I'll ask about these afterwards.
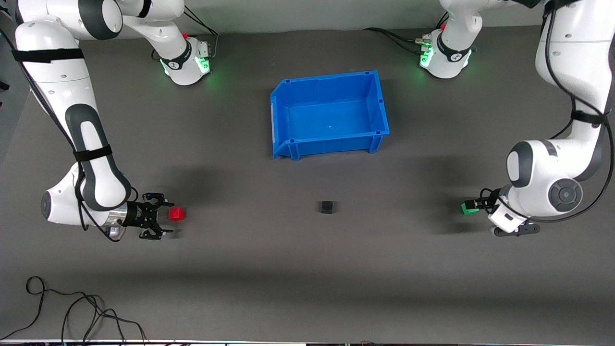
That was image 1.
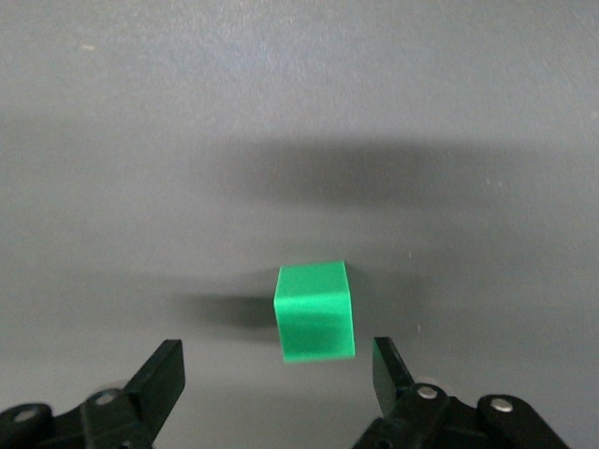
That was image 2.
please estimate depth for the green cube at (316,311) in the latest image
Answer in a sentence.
Measured from the camera, the green cube at (316,311) in the latest image is 0.164 metres away.
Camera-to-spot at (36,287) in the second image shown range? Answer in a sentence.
From where the picture was taken, the spot at (36,287) in the second image shown is about 0.203 metres away.
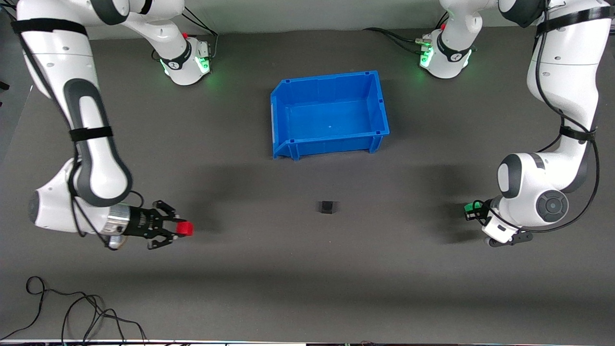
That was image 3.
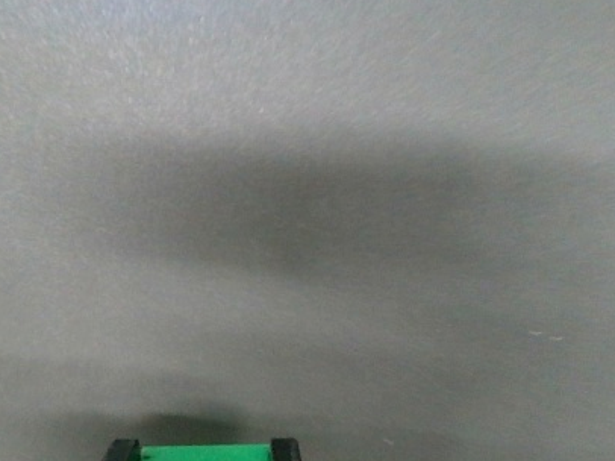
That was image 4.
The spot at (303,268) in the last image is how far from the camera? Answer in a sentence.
The spot at (303,268) in the last image has a depth from the camera of 0.157 metres.
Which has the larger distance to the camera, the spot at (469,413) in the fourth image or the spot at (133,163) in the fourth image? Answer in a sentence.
Between the spot at (469,413) in the fourth image and the spot at (133,163) in the fourth image, the one lying at greater depth is the spot at (469,413) in the fourth image.
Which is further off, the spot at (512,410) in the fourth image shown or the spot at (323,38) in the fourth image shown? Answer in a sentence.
Checking the spot at (512,410) in the fourth image shown against the spot at (323,38) in the fourth image shown, the farther from the camera turns out to be the spot at (512,410) in the fourth image shown.
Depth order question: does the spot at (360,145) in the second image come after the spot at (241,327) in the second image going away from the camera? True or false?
false
